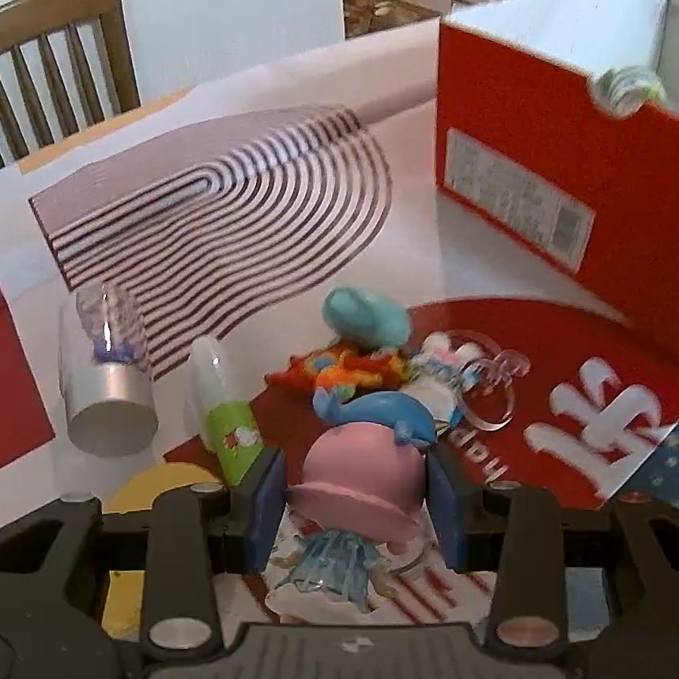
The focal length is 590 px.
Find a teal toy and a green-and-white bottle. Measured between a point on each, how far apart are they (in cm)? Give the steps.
Teal toy: at (366, 317), depth ≈ 24.5 cm
Green-and-white bottle: at (228, 416), depth ≈ 22.8 cm
Gap in the image plane ≈ 6.7 cm
Depth gap = 24.5 - 22.8 = 1.7 cm
Distance = √(gap in the image plane² + depth gap²) = √(6.7² + 1.7²) = 6.9 cm
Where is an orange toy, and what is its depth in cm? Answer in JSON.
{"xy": [342, 372], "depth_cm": 23.2}
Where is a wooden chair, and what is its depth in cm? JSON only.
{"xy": [18, 76], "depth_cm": 88.4}
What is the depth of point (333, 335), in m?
0.273
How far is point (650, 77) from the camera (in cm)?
37.5
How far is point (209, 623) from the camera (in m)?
0.062
